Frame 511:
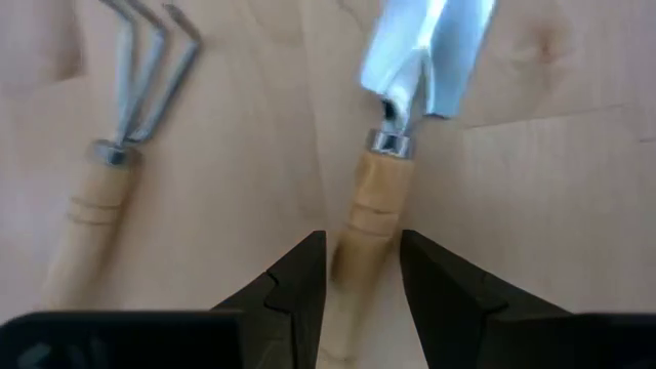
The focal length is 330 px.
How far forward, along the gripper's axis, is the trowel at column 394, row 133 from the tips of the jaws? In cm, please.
0.8 centimeters.
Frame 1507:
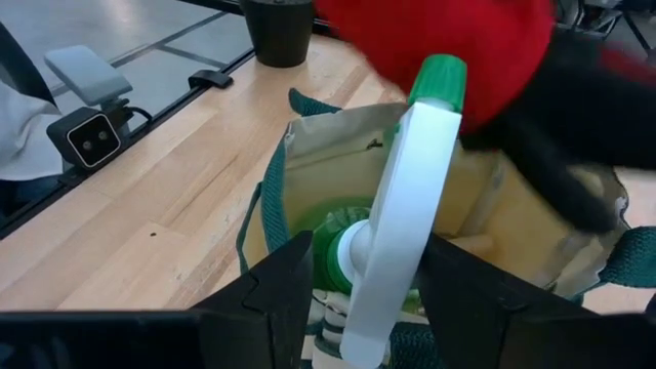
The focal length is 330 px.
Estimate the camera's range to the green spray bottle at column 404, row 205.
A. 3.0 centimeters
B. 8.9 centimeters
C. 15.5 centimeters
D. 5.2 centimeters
B. 8.9 centimeters
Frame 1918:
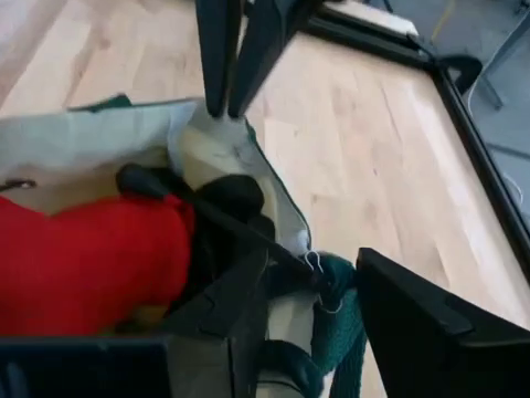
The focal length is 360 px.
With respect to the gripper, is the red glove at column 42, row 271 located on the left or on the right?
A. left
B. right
A. left
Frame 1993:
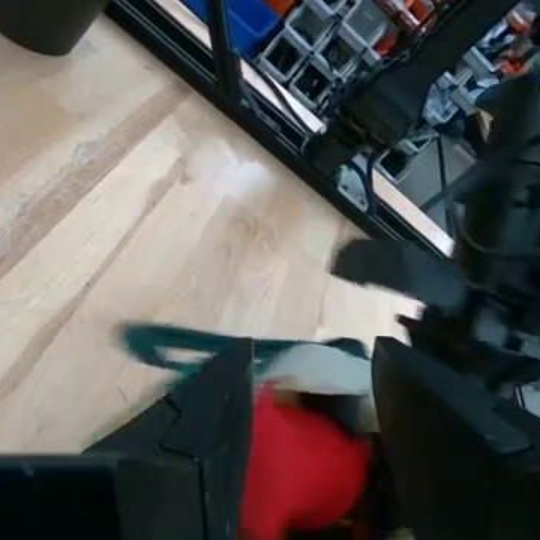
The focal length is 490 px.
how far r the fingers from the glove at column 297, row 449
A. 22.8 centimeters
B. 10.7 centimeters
B. 10.7 centimeters
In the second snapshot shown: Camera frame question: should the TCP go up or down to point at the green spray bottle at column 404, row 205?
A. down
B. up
B. up
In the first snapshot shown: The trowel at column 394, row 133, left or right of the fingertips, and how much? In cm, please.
Right: 1.0 centimeters.
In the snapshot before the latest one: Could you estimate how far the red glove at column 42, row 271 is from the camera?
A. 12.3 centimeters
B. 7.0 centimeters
A. 12.3 centimeters
